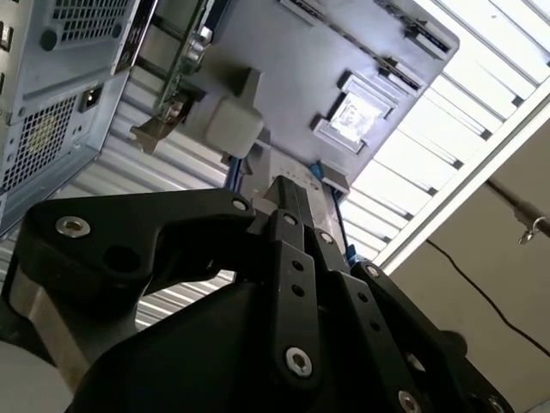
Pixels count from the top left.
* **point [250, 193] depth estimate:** 9.8 inches
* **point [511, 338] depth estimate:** 71.1 inches
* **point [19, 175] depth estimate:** 9.4 inches
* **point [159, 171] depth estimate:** 14.6 inches
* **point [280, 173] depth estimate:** 12.0 inches
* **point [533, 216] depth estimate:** 20.1 inches
